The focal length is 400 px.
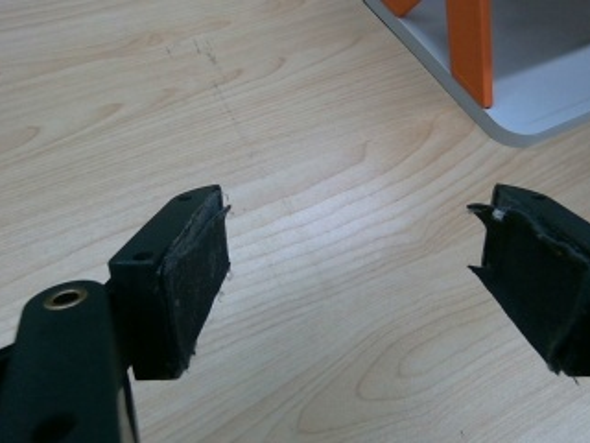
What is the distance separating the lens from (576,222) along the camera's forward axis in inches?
3.21

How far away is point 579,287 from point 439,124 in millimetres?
210

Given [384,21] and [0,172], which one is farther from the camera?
[384,21]

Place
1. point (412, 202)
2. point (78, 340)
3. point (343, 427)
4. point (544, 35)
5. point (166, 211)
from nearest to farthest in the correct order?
1. point (78, 340)
2. point (166, 211)
3. point (343, 427)
4. point (412, 202)
5. point (544, 35)

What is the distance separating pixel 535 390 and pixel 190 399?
15.6 cm

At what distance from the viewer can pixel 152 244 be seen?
0.080 m

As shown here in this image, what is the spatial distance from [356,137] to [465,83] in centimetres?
8.3

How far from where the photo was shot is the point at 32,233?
8.80 inches

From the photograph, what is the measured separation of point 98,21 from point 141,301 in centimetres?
31.9

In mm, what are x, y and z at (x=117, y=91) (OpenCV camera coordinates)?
(-118, -87, 279)

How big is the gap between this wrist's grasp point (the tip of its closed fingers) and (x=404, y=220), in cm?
12.5

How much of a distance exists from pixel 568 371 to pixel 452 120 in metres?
0.217

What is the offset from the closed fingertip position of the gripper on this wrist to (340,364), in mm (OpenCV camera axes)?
(7, 71, 77)

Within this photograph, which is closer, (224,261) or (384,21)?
(224,261)

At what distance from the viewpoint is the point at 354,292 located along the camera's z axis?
0.661 ft

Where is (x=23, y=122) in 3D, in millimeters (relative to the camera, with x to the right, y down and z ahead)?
(-169, -62, 265)

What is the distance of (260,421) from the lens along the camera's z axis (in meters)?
0.173

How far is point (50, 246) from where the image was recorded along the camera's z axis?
219mm

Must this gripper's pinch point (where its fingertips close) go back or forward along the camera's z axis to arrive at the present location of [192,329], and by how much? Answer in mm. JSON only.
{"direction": "back", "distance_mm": 20}

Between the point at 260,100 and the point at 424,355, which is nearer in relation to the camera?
the point at 424,355

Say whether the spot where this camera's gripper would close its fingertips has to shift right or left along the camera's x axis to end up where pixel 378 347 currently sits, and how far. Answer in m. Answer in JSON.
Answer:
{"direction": "right", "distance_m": 0.026}

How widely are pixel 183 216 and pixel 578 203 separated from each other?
0.778 ft

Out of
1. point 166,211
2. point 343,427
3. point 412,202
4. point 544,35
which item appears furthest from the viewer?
point 544,35

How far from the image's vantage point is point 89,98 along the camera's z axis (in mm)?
275

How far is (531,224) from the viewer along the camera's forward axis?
8.4cm

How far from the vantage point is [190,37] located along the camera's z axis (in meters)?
0.308

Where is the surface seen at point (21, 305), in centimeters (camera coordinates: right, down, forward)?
(-13.0, 4.0, 20.3)
